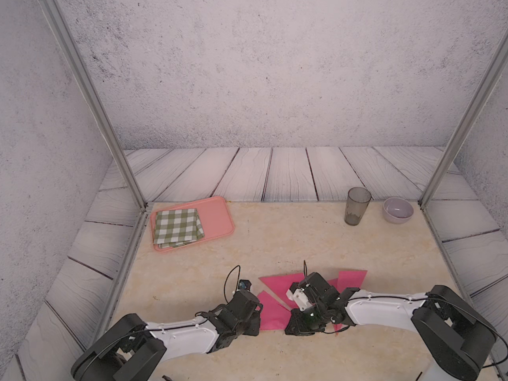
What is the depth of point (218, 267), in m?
1.045
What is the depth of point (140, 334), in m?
0.494
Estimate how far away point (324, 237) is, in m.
1.129
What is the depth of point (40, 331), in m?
0.717
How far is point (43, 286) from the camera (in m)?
0.723
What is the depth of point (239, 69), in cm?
88.2
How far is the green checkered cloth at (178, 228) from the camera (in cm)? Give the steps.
Real size ≈ 18.3 cm
Edges: (154, 231), (202, 226)
Size in the image = √((202 - 154)² + (231 - 226)²) = 48 px
Focal length ≈ 300 px
Depth = focal length × real size / size in the image = 300 × 18.3 / 48 = 114.4 cm
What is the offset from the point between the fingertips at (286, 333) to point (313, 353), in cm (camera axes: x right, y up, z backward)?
7.7, -5.2, 1.9
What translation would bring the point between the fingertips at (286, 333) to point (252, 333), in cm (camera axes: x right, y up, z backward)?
-9.6, 2.0, 5.7
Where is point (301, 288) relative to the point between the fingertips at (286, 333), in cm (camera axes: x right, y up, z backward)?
3.1, 15.6, 11.6
